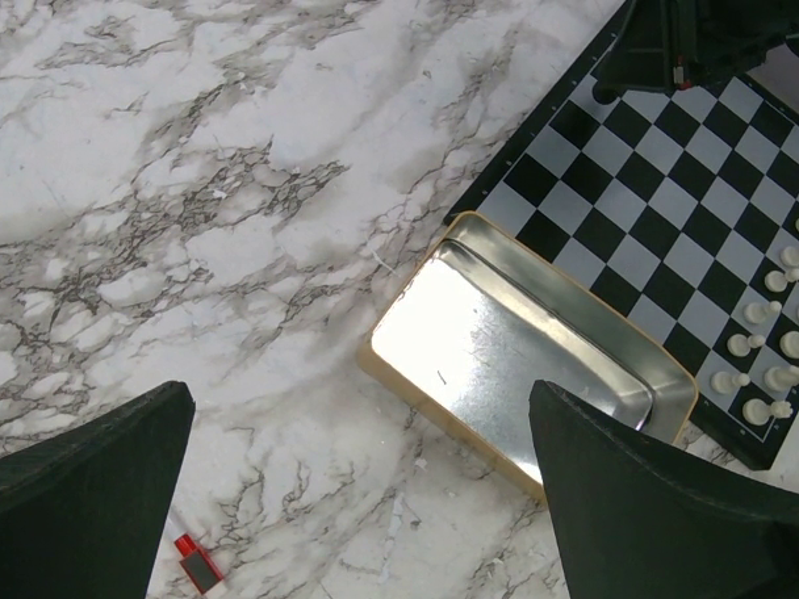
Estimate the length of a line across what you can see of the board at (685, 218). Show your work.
Real size ≈ 24.6 cm
Edge pixels: (543, 101), (797, 310)
Size in the image = sqrt((797 - 543)^2 + (310 - 101)^2) = 329 px
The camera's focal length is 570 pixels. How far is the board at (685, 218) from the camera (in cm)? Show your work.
Depth = focal length * real size / size in the image = 570 * 24.6 / 329 = 42.6 cm
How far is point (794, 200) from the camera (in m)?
0.448
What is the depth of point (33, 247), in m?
0.354
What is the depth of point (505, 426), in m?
0.376
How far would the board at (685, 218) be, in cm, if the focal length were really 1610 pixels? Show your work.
Depth = focal length * real size / size in the image = 1610 * 24.6 / 329 = 120.4 cm
